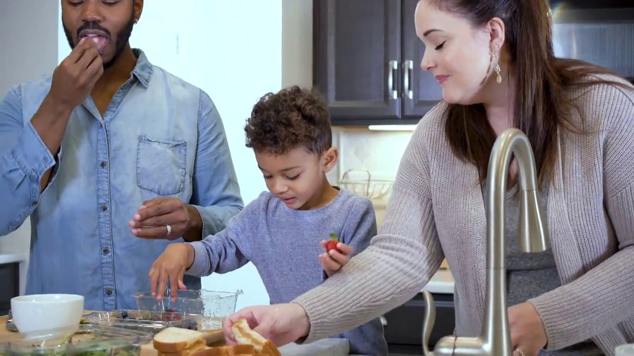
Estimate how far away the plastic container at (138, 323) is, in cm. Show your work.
Edges: (82, 317), (197, 325)
Real size ~ 20.7 cm
Size in pixels = sqrt((197 - 82)**2 + (325 - 317)**2) = 115 px
Focal length ~ 730 px
Depth = focal length * real size / size in pixels = 730 * 20.7 / 115 = 131.4 cm
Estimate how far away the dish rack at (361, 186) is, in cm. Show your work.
Edges: (342, 174), (389, 192)
Real size ~ 23.6 cm
Size in pixels = sqrt((389 - 342)**2 + (192 - 174)**2) = 50 px
Depth = focal length * real size / size in pixels = 730 * 23.6 / 50 = 344.6 cm
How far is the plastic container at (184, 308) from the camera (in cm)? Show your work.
Edges: (137, 307), (236, 307)
Real size ~ 19.3 cm
Size in pixels = 236 - 137 = 99 px
Depth = focal length * real size / size in pixels = 730 * 19.3 / 99 = 142.3 cm
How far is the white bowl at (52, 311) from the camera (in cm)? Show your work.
Edges: (12, 314), (84, 305)
Real size ~ 12.0 cm
Size in pixels = sqrt((84 - 12)**2 + (314 - 305)**2) = 73 px
Depth = focal length * real size / size in pixels = 730 * 12.0 / 73 = 120.0 cm
